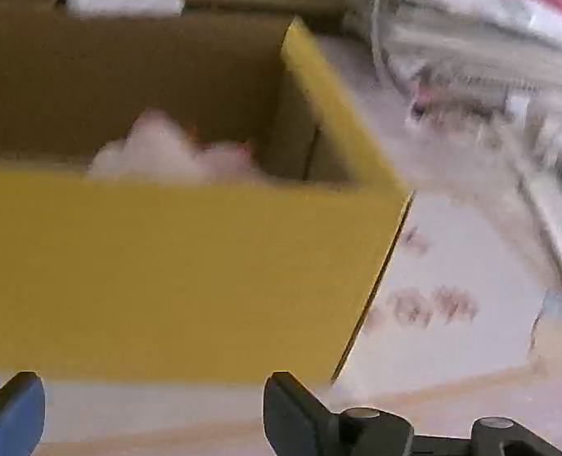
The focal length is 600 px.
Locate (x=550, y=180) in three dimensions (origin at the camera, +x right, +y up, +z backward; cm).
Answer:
(26.2, 4.6, -55.0)

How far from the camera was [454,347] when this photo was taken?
1.165 feet

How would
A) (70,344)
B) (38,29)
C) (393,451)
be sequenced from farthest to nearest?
1. (38,29)
2. (70,344)
3. (393,451)

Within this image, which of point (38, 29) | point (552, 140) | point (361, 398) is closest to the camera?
point (361, 398)

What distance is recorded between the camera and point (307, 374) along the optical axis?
29.6 centimetres

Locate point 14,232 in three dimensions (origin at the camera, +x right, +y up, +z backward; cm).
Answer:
(-9.9, -0.1, -21.3)

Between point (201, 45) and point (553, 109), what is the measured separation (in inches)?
15.31

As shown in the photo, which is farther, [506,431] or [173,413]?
[173,413]

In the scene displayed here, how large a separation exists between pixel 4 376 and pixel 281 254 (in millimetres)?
143

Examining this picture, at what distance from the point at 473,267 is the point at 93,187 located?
302 mm

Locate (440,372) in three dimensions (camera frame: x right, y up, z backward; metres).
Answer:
(0.093, -0.080, -0.335)

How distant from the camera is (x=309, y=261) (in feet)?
0.82

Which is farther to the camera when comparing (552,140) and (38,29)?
(552,140)

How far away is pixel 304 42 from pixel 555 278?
0.26 m

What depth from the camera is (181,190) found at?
8.47 inches

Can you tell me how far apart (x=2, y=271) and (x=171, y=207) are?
0.242 ft

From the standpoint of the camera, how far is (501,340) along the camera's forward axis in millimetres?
369

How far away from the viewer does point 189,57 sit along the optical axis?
15.75 inches

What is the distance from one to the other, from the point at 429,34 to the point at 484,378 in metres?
0.40

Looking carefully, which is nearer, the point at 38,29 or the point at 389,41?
the point at 38,29

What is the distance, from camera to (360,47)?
0.76 metres

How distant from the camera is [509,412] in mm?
322

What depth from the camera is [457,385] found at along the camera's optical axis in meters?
0.33
